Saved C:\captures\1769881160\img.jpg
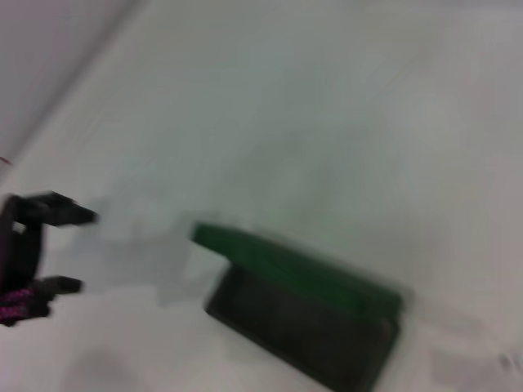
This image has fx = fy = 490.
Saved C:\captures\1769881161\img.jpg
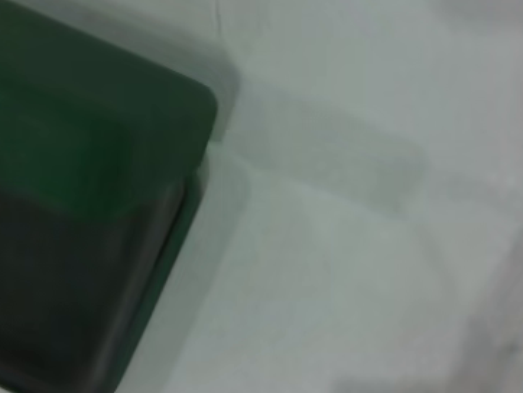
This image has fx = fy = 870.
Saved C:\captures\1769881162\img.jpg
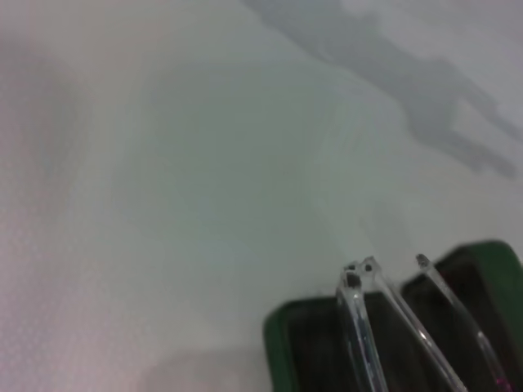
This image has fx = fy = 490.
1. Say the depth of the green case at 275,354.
about 7.1 inches
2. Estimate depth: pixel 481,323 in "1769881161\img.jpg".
about 7.6 inches
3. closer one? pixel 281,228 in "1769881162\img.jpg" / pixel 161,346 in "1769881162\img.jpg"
pixel 161,346 in "1769881162\img.jpg"
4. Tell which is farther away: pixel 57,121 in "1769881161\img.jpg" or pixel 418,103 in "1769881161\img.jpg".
pixel 418,103 in "1769881161\img.jpg"
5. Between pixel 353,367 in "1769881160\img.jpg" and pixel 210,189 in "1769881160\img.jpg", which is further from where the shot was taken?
pixel 210,189 in "1769881160\img.jpg"
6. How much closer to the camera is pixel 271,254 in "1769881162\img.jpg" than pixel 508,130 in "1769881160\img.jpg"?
6.3 inches
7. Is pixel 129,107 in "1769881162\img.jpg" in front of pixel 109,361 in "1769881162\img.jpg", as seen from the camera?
no
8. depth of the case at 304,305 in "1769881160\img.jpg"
about 14.6 inches
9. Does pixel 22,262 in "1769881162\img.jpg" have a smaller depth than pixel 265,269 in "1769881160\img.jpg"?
yes
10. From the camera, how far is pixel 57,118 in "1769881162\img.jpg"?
about 7.7 inches
